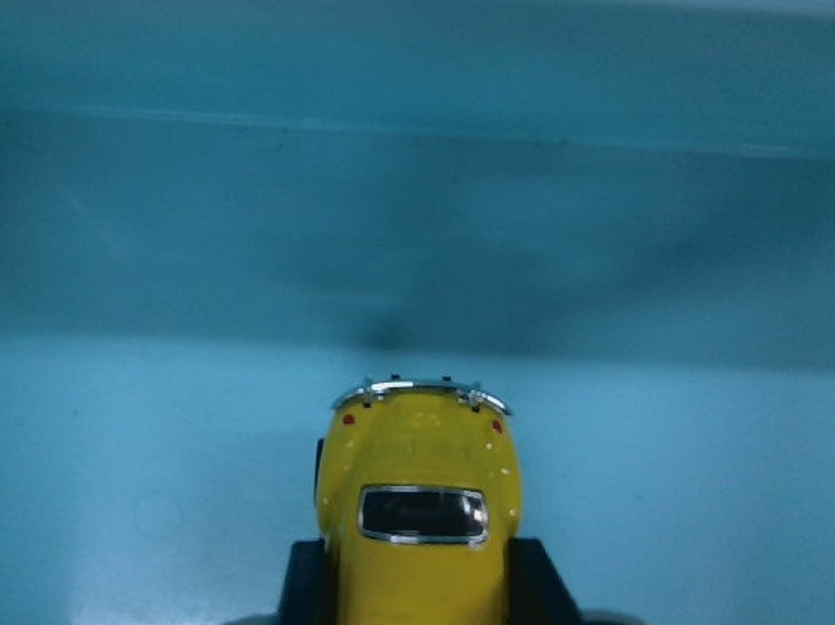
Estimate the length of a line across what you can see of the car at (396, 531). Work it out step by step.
Actual size: about 4.2 cm
Opposite edges: (321, 531), (516, 531)
Apparent size = 516 - 321 = 195 px
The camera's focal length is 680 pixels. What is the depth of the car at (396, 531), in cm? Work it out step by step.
Depth = focal length * actual size / apparent size = 680 * 4.2 / 195 = 14.6 cm
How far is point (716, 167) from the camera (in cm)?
18.0
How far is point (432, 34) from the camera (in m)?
0.10
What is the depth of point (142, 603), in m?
0.20
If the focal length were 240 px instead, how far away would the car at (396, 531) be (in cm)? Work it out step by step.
Depth = focal length * actual size / apparent size = 240 * 4.2 / 195 = 5.2 cm
